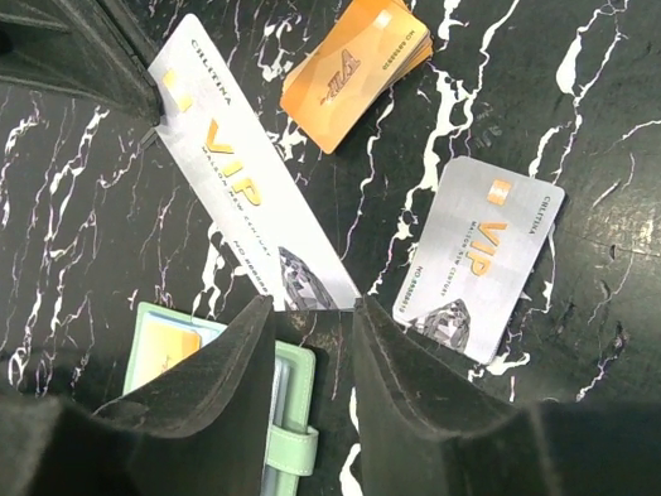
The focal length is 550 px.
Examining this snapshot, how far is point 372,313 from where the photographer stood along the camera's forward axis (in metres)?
0.130

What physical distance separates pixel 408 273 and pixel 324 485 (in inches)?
4.90

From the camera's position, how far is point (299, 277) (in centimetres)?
16.5

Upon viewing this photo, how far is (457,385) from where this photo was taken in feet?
0.288

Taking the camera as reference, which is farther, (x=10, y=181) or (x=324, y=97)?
(x=10, y=181)

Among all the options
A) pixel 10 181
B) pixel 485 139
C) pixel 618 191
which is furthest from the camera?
pixel 10 181

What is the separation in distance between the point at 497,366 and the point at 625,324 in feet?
0.186

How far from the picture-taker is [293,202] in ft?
0.487

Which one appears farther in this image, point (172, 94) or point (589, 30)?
point (589, 30)

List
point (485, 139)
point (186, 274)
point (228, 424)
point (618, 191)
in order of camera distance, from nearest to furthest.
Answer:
point (228, 424), point (618, 191), point (485, 139), point (186, 274)

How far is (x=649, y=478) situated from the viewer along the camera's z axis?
0.104ft

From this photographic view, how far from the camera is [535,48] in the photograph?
0.260m

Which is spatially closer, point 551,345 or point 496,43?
point 551,345

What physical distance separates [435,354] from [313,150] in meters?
0.138

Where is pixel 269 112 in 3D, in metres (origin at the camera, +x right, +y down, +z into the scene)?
(-0.040, -0.087, 0.350)

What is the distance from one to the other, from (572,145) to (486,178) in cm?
4.0

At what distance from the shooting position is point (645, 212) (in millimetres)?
227

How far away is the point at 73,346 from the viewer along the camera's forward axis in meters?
0.441

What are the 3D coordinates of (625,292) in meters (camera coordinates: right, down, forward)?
(0.122, 0.018, 0.229)

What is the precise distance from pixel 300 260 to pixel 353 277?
143 millimetres

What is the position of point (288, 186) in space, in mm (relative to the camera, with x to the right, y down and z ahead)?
(-11, -16, 145)

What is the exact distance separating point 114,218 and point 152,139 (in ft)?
0.235

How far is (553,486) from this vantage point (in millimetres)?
37
